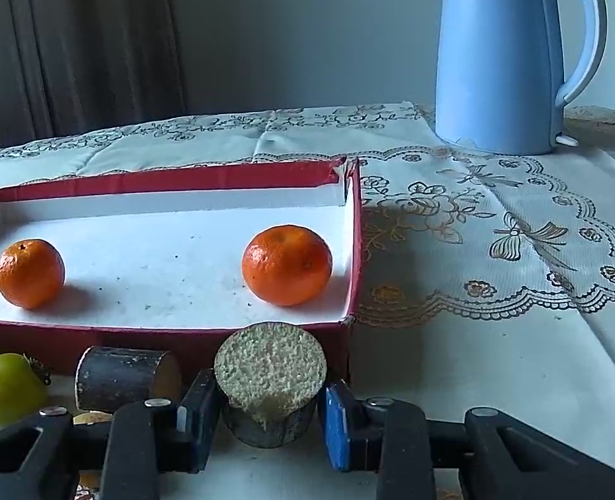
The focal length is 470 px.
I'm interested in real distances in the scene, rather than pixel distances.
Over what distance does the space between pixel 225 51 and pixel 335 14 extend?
342 millimetres

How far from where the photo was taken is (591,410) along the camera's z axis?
164 mm

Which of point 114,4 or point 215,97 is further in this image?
point 215,97

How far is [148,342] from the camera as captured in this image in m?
0.178

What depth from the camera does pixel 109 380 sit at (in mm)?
159

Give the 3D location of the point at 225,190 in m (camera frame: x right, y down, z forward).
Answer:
(-0.061, -0.044, 0.350)

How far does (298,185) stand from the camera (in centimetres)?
34.4

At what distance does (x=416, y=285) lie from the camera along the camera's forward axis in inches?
10.24

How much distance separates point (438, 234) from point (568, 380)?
0.484 feet

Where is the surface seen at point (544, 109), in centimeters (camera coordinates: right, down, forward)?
(25.2, -14.9, 44.5)

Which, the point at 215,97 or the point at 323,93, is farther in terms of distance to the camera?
the point at 215,97

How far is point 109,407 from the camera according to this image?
0.156 metres

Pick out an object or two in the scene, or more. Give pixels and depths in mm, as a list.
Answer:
- red tray [107,336]: 179 mm
- sugarcane chunk [271,392]: 123 mm

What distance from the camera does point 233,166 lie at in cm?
34.5

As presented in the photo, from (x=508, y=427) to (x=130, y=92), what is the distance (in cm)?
136.7

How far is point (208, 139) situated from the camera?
0.566 m

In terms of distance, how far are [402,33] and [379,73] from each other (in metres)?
0.123

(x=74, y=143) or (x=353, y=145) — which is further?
(x=74, y=143)
